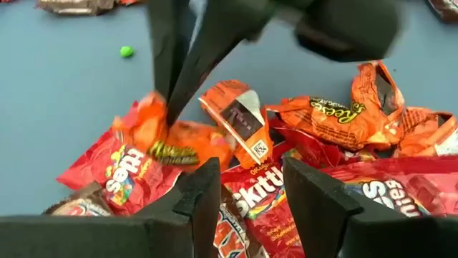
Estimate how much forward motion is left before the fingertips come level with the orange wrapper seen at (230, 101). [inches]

About 2.2 in.

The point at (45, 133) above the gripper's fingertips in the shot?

Yes.

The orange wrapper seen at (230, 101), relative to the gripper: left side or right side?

Left.

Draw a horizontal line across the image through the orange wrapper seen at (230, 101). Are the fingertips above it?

No.

